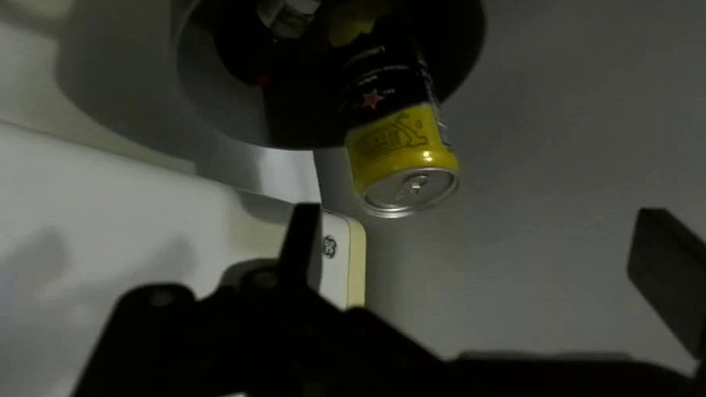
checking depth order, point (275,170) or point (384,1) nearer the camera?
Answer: point (384,1)
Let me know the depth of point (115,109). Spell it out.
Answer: thirty-nine centimetres
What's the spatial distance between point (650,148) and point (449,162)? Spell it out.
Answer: sixteen centimetres
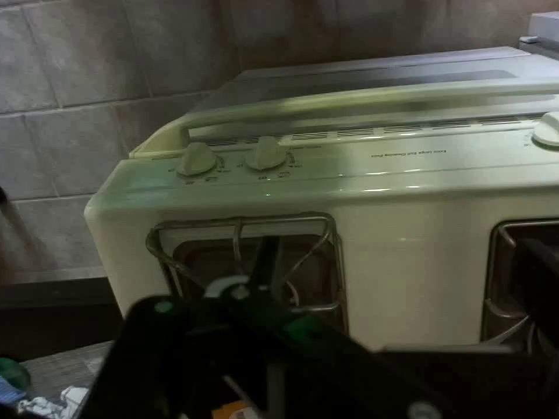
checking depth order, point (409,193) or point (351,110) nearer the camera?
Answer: point (409,193)
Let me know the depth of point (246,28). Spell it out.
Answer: one hundred five centimetres
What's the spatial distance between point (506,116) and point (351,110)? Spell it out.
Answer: twenty centimetres
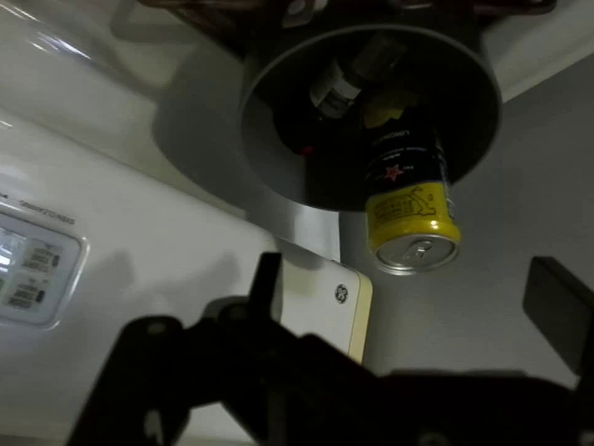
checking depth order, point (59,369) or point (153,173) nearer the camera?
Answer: point (59,369)
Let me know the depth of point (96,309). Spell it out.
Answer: twenty-eight centimetres
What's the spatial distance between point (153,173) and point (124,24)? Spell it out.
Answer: eleven centimetres
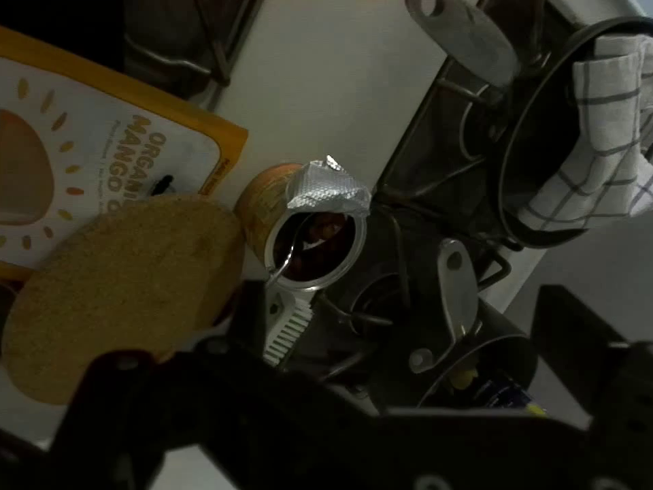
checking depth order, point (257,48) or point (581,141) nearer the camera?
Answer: point (257,48)
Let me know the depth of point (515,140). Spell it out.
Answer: forty-one centimetres
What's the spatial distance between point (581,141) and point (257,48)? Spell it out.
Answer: twenty-six centimetres
